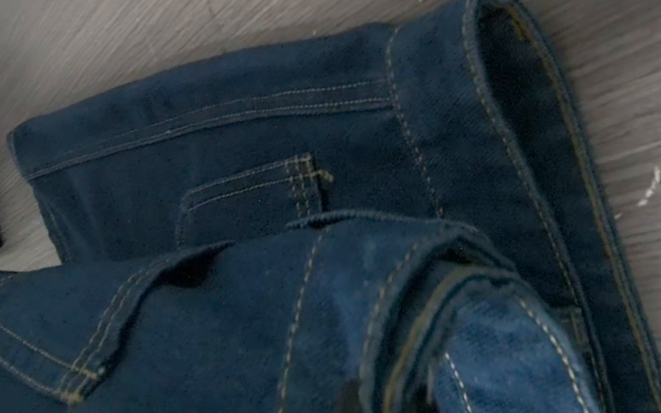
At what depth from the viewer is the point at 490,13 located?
13.9cm

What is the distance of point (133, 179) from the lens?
335 millimetres

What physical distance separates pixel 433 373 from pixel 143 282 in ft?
0.44

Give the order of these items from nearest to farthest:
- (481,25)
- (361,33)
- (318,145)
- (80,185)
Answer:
(481,25) < (361,33) < (318,145) < (80,185)

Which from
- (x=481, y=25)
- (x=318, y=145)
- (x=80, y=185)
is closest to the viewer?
(x=481, y=25)

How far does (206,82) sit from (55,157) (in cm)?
19.6

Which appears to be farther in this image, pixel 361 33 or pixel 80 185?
pixel 80 185

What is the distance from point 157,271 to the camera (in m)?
0.20

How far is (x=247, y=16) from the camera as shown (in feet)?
0.77

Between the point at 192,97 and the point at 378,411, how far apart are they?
8.31 inches

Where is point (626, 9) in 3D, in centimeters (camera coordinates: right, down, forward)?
(8.0, -4.9, 12.7)

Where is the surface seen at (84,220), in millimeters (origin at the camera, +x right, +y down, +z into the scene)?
(-170, 5, 399)

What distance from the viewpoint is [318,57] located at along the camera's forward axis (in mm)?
201

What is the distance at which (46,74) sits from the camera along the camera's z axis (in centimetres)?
40.8

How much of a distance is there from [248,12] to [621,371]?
19.4cm

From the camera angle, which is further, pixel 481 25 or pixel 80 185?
pixel 80 185

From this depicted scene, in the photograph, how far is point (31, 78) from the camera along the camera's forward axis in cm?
42.7

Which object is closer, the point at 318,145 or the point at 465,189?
the point at 465,189

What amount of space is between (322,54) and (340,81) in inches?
0.50

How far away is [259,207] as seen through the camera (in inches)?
9.98

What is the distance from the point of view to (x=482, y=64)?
0.14 meters

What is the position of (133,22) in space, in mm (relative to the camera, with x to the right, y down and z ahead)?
(-112, -100, 303)

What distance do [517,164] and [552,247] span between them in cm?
2.6
